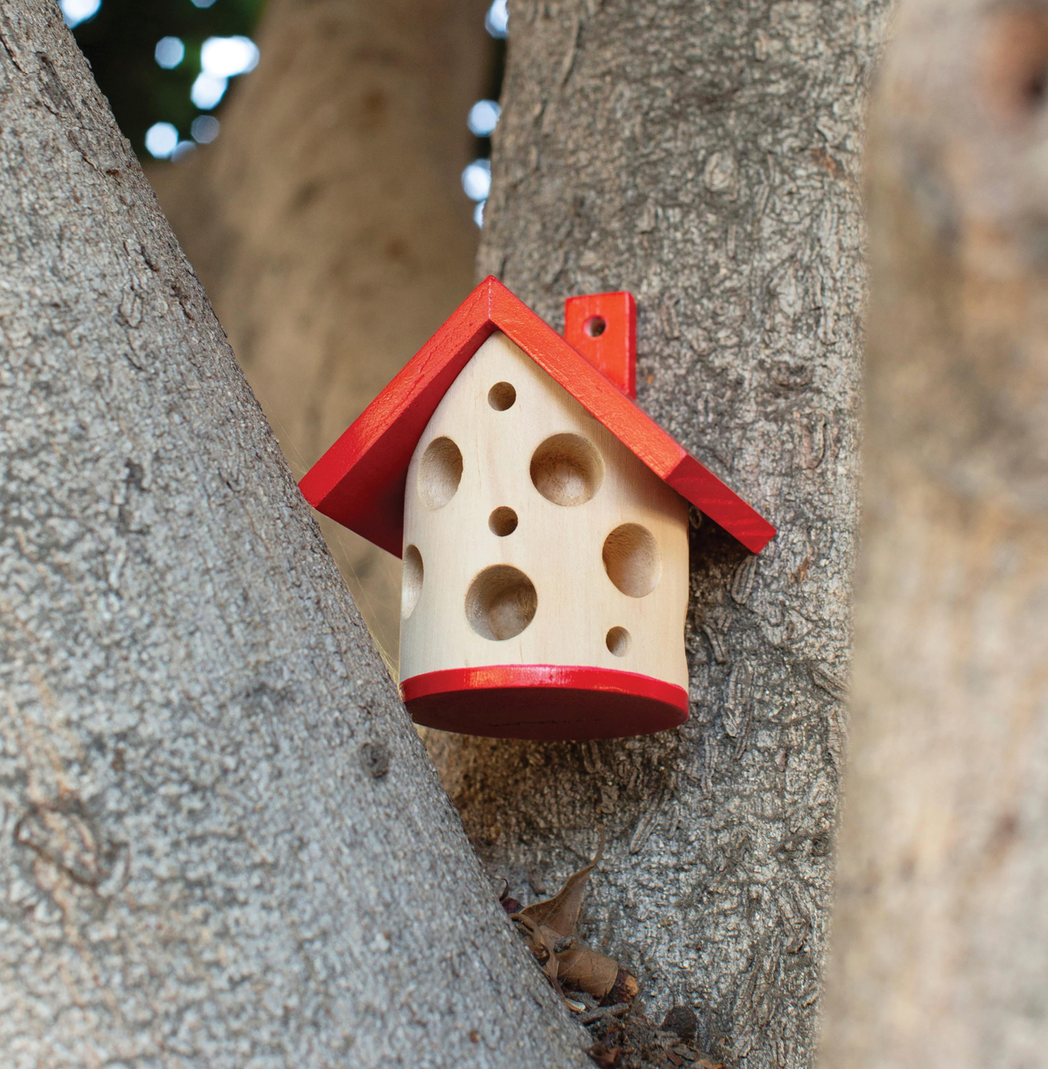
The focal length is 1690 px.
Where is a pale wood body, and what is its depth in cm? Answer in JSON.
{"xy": [538, 535], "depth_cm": 45.1}
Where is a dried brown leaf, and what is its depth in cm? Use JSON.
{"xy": [565, 900], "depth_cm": 46.9}
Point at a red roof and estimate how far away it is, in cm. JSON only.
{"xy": [423, 385], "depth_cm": 47.0}
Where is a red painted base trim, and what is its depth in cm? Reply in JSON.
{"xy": [544, 702], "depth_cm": 45.3}
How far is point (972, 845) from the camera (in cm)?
30.3
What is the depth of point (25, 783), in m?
0.348
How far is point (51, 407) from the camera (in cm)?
36.7
